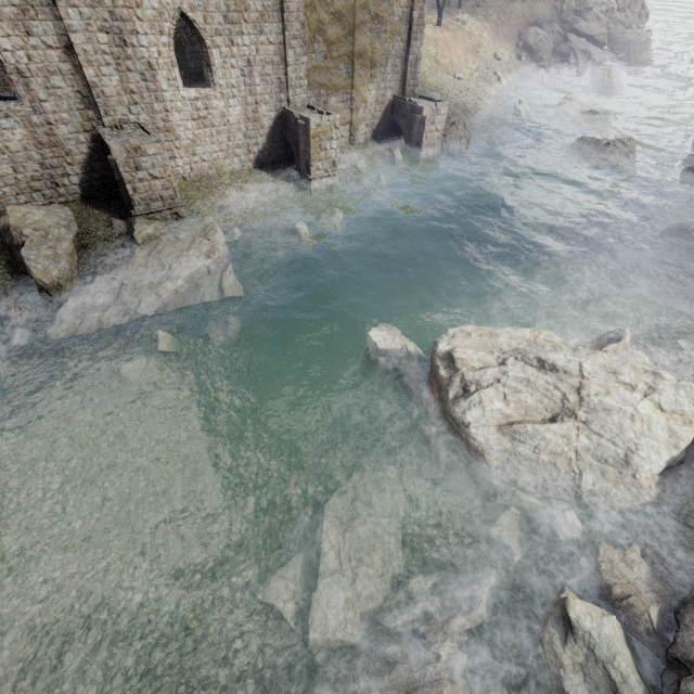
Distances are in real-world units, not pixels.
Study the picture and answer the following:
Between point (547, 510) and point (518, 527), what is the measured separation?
85 cm

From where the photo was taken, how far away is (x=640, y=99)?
139 feet

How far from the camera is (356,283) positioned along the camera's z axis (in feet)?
55.1

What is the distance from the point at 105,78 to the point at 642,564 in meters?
24.9

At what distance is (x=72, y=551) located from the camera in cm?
899

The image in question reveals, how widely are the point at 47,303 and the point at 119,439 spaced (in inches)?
289

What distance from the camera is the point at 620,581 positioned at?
288 inches

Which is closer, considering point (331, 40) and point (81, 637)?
point (81, 637)

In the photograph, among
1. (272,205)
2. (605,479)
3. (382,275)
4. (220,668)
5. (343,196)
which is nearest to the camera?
(220,668)

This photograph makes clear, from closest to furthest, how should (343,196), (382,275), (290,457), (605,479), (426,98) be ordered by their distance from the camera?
(605,479) < (290,457) < (382,275) < (343,196) < (426,98)

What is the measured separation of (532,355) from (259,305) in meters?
10.9

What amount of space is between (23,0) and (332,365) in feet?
58.7

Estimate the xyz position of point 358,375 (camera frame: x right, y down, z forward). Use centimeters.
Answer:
(43, 109, 1320)

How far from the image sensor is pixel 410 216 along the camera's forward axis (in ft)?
69.2

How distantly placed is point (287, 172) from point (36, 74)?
1194 centimetres

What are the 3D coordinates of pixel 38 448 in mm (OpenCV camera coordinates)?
(-9502, 3123, 10688)

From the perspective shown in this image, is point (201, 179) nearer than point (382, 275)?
No

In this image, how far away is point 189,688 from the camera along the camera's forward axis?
7.22 metres

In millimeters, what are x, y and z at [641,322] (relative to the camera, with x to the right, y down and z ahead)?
(11500, -953, 13555)

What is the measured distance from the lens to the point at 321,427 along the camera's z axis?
38.4 feet

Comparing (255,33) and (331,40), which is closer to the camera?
(255,33)

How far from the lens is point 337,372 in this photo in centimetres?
1323

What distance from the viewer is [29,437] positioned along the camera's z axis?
10875mm
